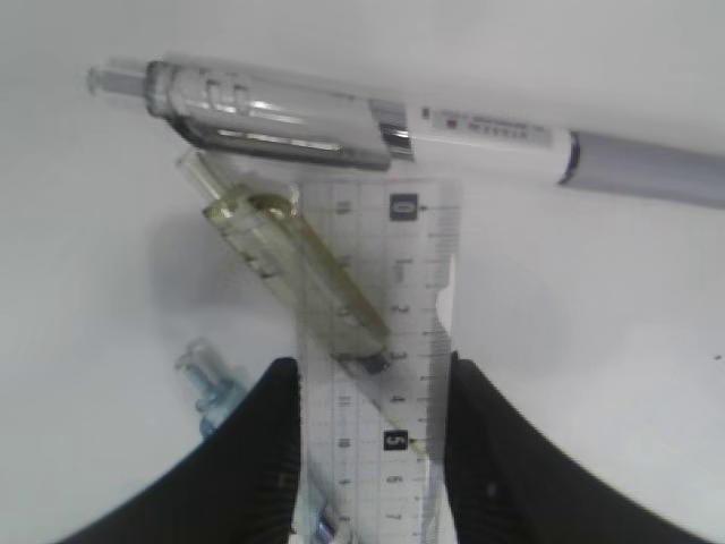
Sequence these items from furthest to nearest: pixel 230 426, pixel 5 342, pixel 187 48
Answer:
pixel 5 342
pixel 187 48
pixel 230 426

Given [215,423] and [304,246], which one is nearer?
[304,246]

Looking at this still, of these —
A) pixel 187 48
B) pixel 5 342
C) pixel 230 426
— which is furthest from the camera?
pixel 5 342

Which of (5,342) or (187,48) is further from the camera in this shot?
(5,342)

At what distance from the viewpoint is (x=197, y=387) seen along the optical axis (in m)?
0.14

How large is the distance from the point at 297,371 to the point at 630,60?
3.66 inches

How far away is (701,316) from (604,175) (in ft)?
0.16

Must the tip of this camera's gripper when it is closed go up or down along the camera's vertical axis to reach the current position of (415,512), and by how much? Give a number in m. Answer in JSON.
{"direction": "down", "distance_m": 0.034}

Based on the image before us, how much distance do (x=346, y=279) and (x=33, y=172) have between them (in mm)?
71

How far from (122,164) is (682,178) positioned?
0.399 ft

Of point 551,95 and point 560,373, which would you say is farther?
point 560,373

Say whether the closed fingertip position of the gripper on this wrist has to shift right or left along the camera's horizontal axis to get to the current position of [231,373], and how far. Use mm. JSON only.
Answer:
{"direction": "left", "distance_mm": 35}

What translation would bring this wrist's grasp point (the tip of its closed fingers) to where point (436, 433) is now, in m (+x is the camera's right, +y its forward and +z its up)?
(0.015, 0.013, -0.011)

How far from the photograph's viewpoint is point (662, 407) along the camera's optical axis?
5.76 inches

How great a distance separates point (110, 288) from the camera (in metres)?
0.13

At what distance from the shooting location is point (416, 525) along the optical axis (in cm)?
14.4

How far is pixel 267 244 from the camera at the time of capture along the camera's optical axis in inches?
4.67

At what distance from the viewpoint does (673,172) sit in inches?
4.83

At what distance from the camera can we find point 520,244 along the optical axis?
129 mm

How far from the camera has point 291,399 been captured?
10.3 cm

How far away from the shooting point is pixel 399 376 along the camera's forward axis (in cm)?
12.8

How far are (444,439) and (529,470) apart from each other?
0.04 m

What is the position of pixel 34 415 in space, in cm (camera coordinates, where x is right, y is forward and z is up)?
(-8.3, 14.2, -4.1)

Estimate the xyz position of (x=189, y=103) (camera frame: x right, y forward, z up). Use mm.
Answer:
(-34, 109, 29)

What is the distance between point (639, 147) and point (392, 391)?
75mm

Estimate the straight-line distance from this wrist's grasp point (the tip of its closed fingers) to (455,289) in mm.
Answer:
33

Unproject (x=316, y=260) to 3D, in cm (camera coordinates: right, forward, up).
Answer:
(-1.0, 11.9, -0.1)
